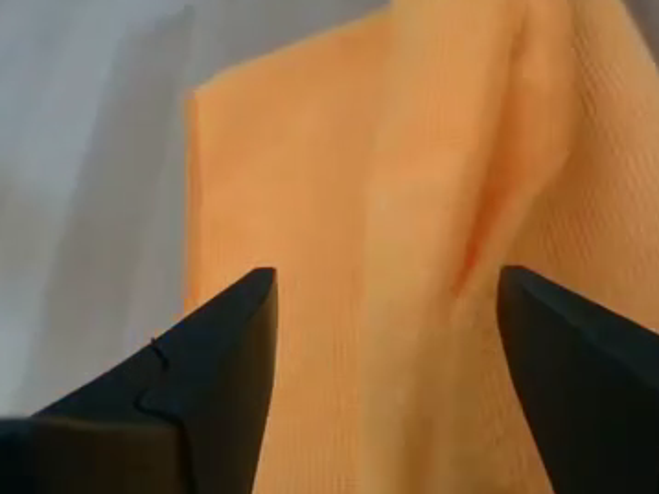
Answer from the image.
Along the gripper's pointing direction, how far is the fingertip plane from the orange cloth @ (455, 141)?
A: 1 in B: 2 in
B: 2 in
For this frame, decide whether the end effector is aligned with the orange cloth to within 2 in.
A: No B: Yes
B: Yes
